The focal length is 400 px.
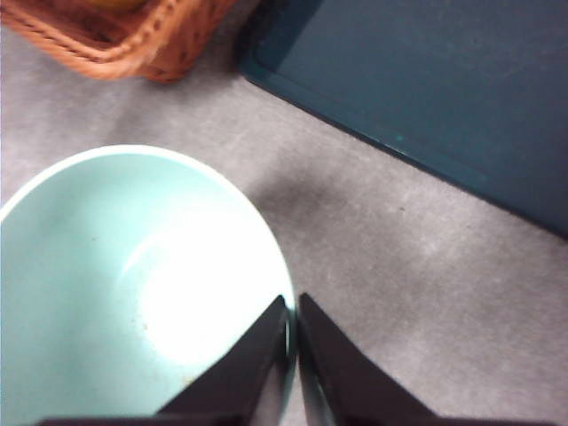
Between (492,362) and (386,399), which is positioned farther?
(492,362)

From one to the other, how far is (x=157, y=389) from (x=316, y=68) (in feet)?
0.645

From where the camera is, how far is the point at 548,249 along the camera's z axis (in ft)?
0.653

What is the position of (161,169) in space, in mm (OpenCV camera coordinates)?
(-46, -15, 140)

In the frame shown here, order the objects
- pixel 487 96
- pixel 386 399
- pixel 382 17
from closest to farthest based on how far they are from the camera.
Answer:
pixel 386 399, pixel 487 96, pixel 382 17

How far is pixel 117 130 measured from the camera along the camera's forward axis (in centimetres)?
27.5

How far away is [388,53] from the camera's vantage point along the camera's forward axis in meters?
0.242

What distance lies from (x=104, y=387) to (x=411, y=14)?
257 millimetres

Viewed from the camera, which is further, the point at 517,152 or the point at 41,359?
the point at 517,152

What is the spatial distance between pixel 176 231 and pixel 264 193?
7.4cm

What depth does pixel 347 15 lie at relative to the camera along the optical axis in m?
0.256

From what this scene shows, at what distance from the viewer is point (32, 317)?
0.155 m

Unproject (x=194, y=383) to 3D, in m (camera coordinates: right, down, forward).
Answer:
(-0.018, 0.032, 0.076)

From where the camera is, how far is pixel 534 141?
210mm

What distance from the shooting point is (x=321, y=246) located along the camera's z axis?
0.224 meters

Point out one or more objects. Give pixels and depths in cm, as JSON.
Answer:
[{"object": "bowl", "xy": [116, 283], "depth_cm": 17.9}]

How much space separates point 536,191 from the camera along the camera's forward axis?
0.666 ft

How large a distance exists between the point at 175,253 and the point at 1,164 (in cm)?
19.8
